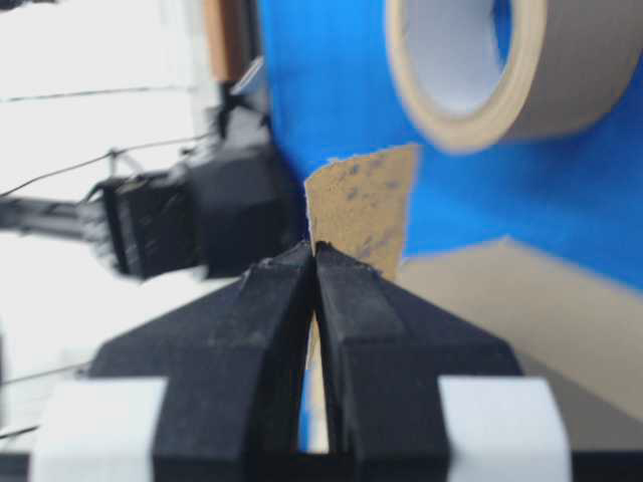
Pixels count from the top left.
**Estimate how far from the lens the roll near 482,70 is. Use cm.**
About 25 cm.

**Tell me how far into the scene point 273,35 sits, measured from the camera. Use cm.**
About 53 cm.

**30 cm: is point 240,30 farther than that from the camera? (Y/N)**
Y.

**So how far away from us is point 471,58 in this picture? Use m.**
About 0.25 m.

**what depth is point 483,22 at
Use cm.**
About 25 cm.

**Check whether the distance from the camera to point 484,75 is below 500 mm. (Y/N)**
Y.

